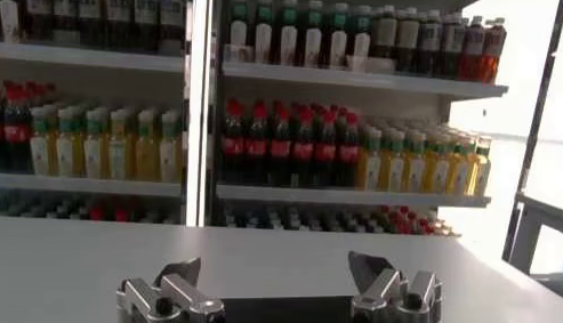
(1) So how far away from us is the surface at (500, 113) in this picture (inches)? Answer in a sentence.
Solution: The surface at (500, 113) lies at roughly 70.4 inches from the camera.
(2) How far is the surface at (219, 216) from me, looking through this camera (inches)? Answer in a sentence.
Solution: The image puts the surface at (219, 216) at a depth of 52.8 inches.
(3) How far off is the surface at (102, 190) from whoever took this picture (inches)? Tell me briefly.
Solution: The depth of the surface at (102, 190) is 42.1 inches.
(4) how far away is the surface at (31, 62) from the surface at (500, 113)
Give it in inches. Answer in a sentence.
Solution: From the surface at (500, 113) to the surface at (31, 62) it is 77.2 inches.
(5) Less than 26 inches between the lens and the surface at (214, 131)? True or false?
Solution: false
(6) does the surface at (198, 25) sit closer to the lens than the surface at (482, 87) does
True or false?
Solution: true
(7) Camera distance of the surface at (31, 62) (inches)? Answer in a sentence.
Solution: The camera sees the surface at (31, 62) at a depth of 52.2 inches.
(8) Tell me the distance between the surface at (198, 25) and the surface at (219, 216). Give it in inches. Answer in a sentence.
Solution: As the crow flies, the surface at (198, 25) to the surface at (219, 216) is 26.1 inches.
